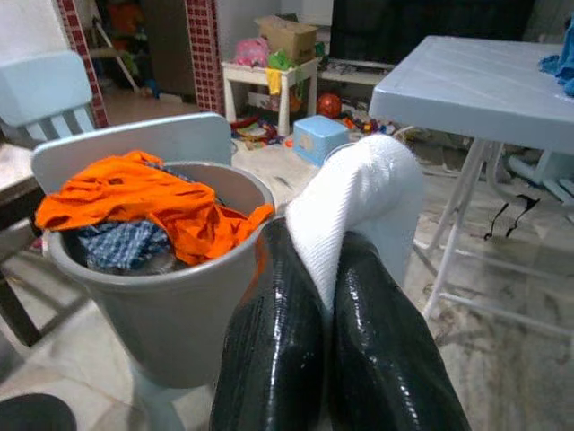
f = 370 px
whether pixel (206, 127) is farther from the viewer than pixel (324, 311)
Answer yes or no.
Yes.
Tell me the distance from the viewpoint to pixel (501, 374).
~94.8 centimeters.
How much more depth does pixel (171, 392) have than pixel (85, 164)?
~24.7 centimeters.
